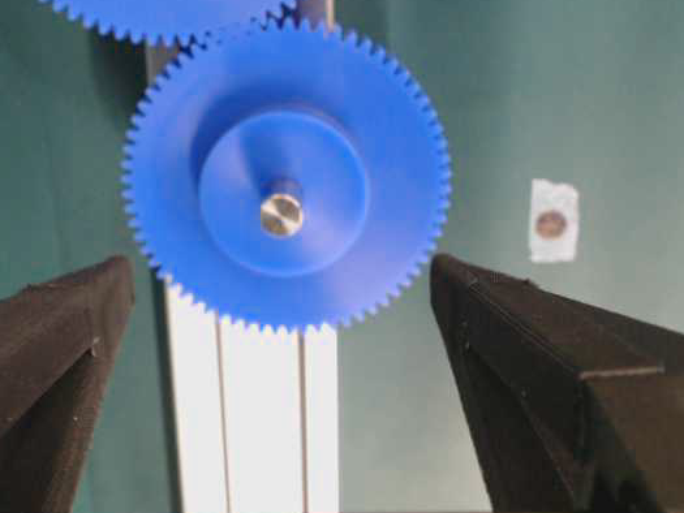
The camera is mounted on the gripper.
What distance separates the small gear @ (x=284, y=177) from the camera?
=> 22.2 cm
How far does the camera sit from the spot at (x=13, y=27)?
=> 29.1 cm
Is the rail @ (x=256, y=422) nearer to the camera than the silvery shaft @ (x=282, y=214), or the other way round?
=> the silvery shaft
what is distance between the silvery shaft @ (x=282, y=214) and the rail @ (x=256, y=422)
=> 12.9 cm
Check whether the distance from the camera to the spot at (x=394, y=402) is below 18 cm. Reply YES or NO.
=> NO
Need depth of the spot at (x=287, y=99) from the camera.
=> 21.8 cm
